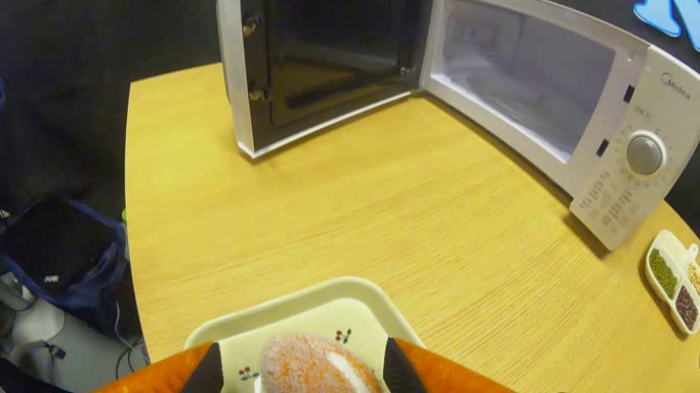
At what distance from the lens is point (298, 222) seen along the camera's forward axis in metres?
0.279

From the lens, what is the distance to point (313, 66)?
31.7 centimetres

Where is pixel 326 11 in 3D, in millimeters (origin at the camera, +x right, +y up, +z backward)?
(-16, 215, -284)

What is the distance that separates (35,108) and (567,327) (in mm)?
1409

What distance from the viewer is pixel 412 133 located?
414mm

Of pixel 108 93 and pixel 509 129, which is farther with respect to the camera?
pixel 108 93

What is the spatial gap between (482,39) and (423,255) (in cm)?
42.2

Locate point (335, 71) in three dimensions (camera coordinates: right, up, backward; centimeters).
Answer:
(-1.2, 16.3, -34.9)

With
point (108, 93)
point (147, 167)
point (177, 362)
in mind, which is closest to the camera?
point (177, 362)

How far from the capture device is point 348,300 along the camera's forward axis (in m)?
0.226

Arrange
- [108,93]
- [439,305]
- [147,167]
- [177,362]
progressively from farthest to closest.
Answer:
[108,93] → [147,167] → [439,305] → [177,362]

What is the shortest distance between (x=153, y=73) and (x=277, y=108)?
3.286 ft

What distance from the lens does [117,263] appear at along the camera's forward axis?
58.3cm

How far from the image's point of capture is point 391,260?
0.258 metres

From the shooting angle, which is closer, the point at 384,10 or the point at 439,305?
the point at 439,305

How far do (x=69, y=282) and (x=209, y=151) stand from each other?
55.1cm

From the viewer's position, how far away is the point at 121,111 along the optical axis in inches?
36.47

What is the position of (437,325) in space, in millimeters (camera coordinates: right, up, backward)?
(67, -105, -216)

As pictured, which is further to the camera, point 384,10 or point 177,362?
point 384,10

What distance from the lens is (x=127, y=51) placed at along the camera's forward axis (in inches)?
33.53

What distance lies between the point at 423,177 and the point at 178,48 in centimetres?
113.1

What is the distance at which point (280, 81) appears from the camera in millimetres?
294

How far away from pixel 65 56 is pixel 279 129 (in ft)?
3.462
